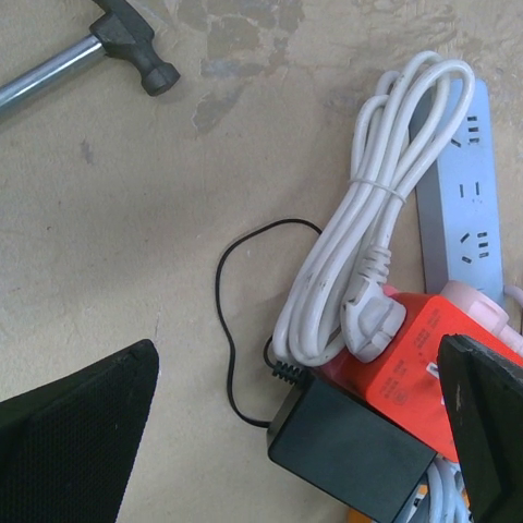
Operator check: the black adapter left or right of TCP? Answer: Right.
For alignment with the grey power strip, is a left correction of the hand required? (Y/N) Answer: N.
